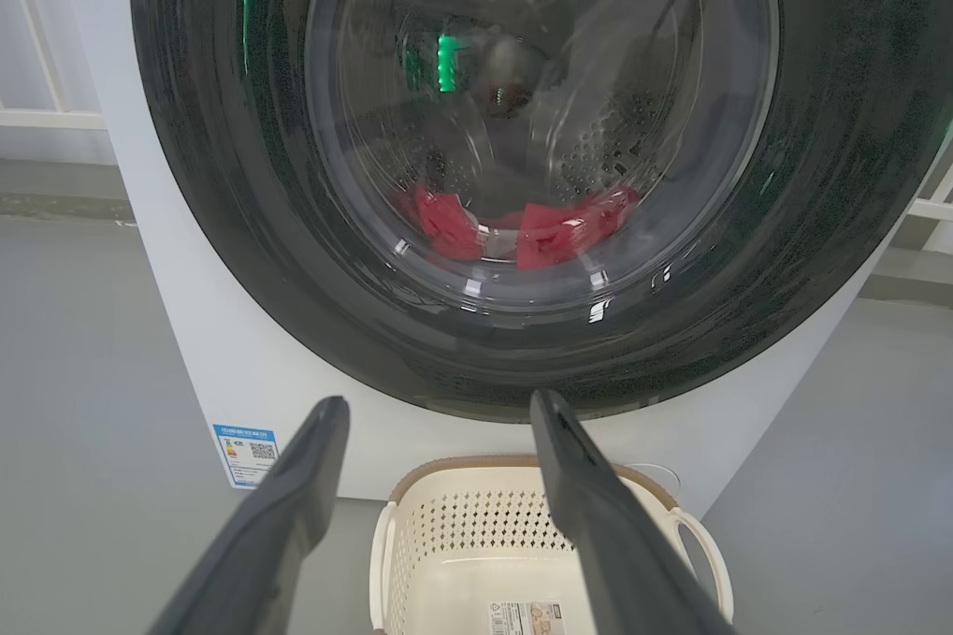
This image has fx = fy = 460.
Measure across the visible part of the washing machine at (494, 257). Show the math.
True size ≈ 51.5 cm
Opposite edges: (149, 257), (873, 257)
Size in pixels = 873 − 149 = 724 px
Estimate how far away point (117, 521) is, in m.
0.52
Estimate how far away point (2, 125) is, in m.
0.94
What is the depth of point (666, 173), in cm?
34.4
